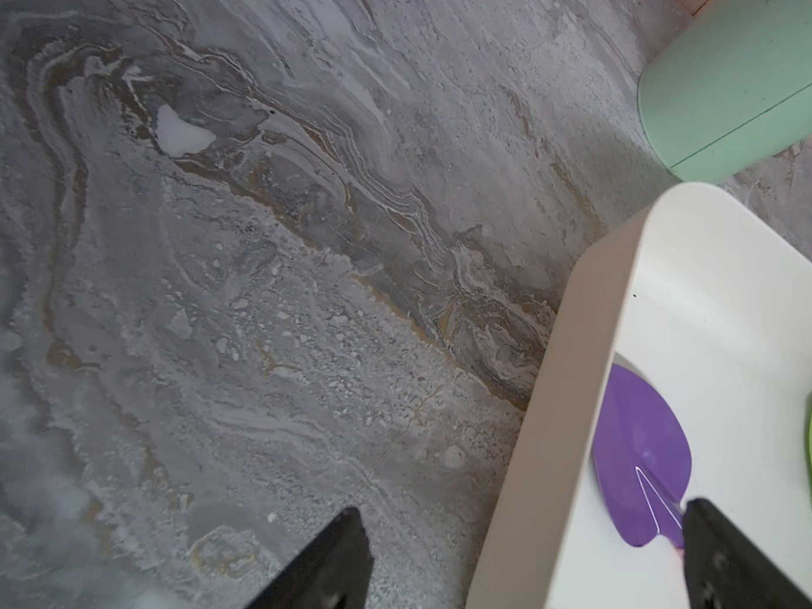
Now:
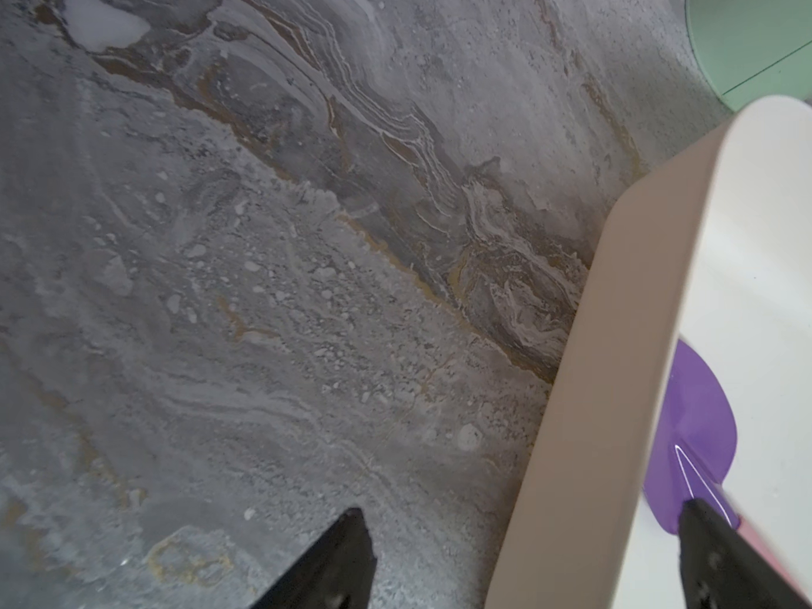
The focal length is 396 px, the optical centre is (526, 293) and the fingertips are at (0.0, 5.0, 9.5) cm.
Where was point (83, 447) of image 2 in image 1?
[147, 458]
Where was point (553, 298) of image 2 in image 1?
[526, 339]
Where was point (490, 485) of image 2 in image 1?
[472, 498]
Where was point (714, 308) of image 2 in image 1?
[667, 346]
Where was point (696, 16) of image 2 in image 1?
[646, 105]
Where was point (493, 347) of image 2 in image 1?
[475, 380]
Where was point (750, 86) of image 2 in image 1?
[692, 161]
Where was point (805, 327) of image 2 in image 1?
[751, 362]
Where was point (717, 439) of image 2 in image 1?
[673, 463]
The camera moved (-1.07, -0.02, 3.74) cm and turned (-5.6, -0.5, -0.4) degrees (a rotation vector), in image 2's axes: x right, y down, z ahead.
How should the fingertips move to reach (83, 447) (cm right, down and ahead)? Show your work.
Match in image 1: (147, 458)
Lens distortion: small
With the camera's turn undone = (147, 458) rotated by (5.6, 0.5, 0.4) degrees = (165, 411)
Disparity in x = 165 − 83 = 82 px
Pixels from centre = 165 − 526 = -361 px
Depth = (focal length × move right − pixels from centre × move ahead) ÷ disparity = (396 × (-1.07) − (-361) × 3.74) ÷ 82 = (-423.72 − (-1350.14)) ÷ 82 = 926.42 ÷ 82 = 11.3 cm
Right of the camera ≈ -12.7 cm
Down from the camera ≈ 4.1 cm
From the fingertips = (right, down, depth) − fingertips = (-12.7, 4.1, 11.3) − (0.0, 5.0, 9.5) = (-12.7, -0.9, 1.8) cm
Between the fingers? no
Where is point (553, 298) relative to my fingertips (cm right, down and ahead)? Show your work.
Match in image 1: (526, 339)
Lens distortion: small
With the camera's turn undone = (526, 339) rotated by (5.6, 0.5, 0.4) degrees = (529, 300)
Disparity in x = 529 − 553 = -24 px
Pixels from centre = 529 − 526 = 3 px
Depth = (focal length × move right − pixels from centre × move ahead) ÷ disparity = (396 × (-1.07) − 3 × 3.74) ÷ (-24) = (-423.72 − 11.22) ÷ (-24) = -434.94 ÷ (-24) = 18.1 cm
Right of the camera = (x − centre x) × depth ÷ focal length = (553 − 526) × 18.1 ÷ 396 = 1.2 cm
Down from the camera = (y − centre y) × depth ÷ focal length = (298 − 293) × 18.1 ÷ 396 = 0.2 cm
From the fingertips = (right, down, depth) − fingertips = (1.2, 0.2, 18.1) − (0.0, 5.0, 9.5) = (1.2, -4.8, 8.6) cm
Between the fingers? no
